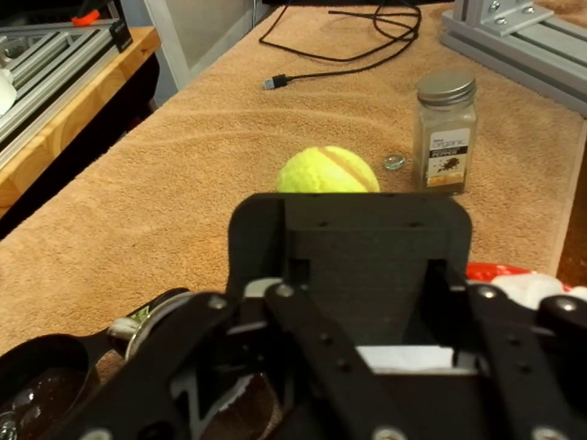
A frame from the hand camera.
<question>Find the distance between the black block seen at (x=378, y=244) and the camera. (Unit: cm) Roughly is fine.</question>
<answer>Approximately 15cm.</answer>
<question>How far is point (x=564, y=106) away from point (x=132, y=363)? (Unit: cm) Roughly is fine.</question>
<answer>Approximately 51cm.</answer>
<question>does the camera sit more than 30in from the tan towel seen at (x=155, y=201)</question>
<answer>No.</answer>
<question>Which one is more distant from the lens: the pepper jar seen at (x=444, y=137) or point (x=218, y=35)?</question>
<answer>Point (x=218, y=35).</answer>
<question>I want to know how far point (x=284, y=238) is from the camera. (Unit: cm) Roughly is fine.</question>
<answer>Approximately 16cm.</answer>
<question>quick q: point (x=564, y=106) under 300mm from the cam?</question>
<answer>No.</answer>
